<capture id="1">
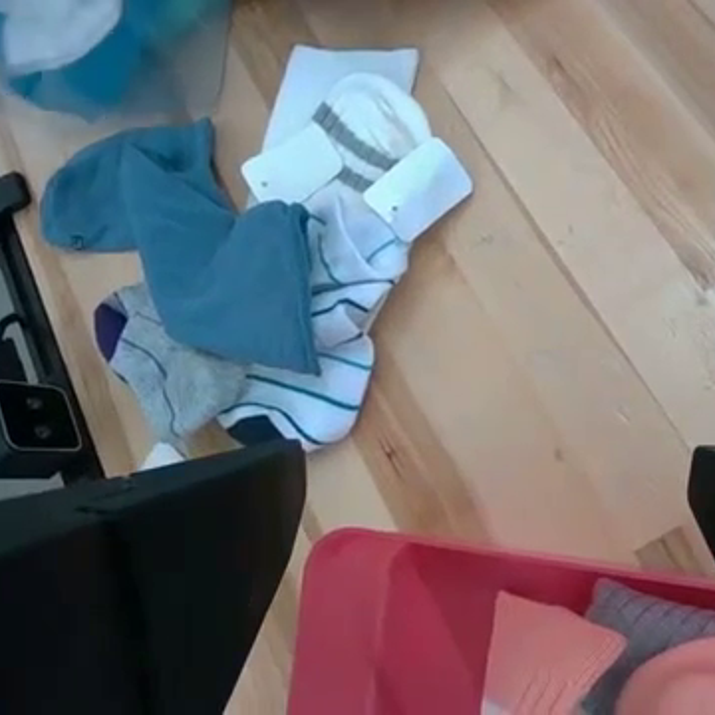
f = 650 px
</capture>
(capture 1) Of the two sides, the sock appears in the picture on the right.
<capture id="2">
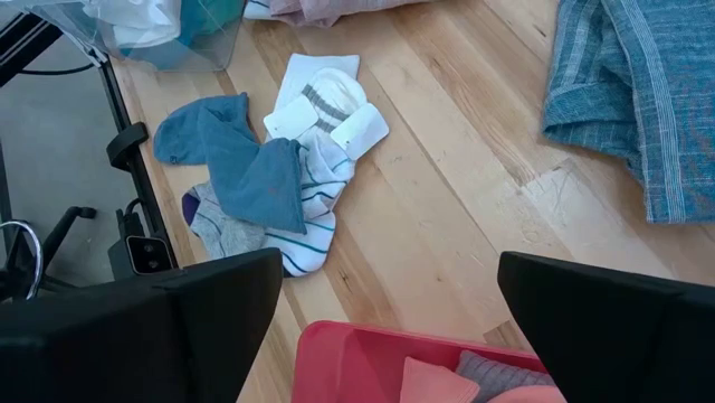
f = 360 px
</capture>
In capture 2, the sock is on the left.
